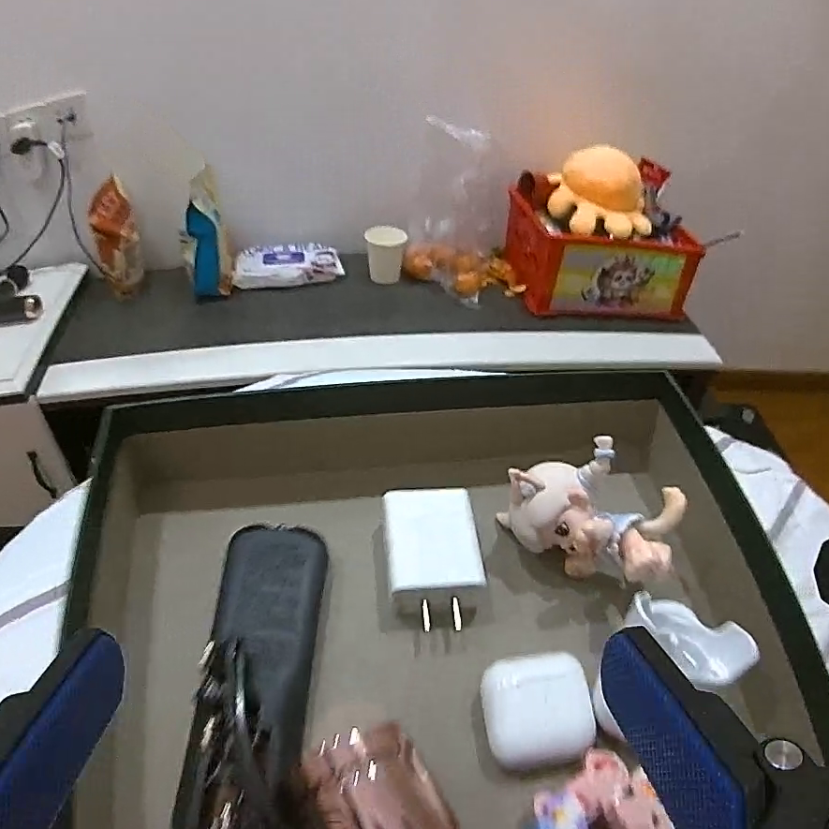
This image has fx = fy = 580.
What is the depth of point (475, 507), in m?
0.281
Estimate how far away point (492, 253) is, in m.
1.040
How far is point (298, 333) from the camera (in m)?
0.901
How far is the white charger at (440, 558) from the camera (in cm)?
24.7
